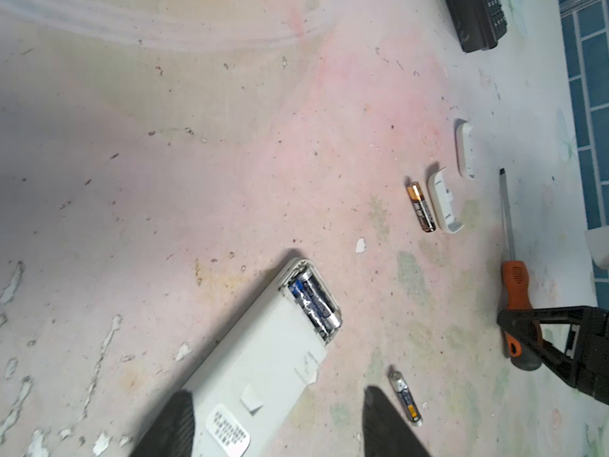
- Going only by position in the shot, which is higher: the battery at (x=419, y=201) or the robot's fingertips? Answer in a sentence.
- The battery at (x=419, y=201) is higher in the shot.
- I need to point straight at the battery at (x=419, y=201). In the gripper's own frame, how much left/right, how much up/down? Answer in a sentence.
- It's 13.0 cm to the right and 5.3 cm down in the gripper's frame.
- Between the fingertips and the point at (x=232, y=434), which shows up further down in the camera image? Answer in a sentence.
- In the camera image, the point at (x=232, y=434) appears further down.
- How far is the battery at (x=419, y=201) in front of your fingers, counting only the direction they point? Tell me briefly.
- Still 21.1 cm.
